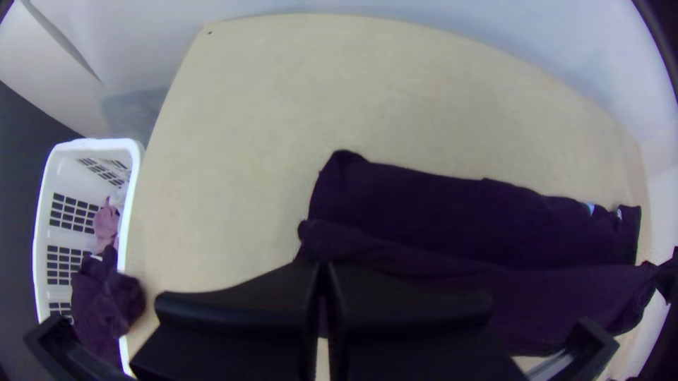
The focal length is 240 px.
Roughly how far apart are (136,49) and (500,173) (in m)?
0.622

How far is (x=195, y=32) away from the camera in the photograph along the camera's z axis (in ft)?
0.995

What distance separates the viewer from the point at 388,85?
0.238m

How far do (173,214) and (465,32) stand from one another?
18.53 inches

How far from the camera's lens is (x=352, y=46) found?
0.254 metres

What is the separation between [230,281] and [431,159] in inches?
8.66

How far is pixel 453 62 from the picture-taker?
24.4 cm

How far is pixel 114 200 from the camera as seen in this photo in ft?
1.495

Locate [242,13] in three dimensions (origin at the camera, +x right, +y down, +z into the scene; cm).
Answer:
(-12.0, -27.5, 27.9)

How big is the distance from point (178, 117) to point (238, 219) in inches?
6.08

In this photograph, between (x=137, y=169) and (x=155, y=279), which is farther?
(x=137, y=169)

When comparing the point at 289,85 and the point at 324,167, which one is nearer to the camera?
the point at 324,167

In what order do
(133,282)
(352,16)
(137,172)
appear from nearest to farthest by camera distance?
(133,282), (137,172), (352,16)

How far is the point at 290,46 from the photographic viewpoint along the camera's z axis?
0.851 ft

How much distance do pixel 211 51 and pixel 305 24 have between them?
0.135 metres

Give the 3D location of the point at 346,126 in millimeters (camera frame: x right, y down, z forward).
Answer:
(24, -66, 229)

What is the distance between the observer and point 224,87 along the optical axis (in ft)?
0.823

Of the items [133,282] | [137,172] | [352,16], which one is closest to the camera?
[133,282]

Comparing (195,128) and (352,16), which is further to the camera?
(352,16)

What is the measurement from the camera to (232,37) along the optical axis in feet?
0.898

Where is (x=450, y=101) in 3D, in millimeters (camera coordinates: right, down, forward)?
(144, -105, 231)

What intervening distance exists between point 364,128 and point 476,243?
15.5 centimetres

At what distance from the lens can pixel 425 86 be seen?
0.236 metres
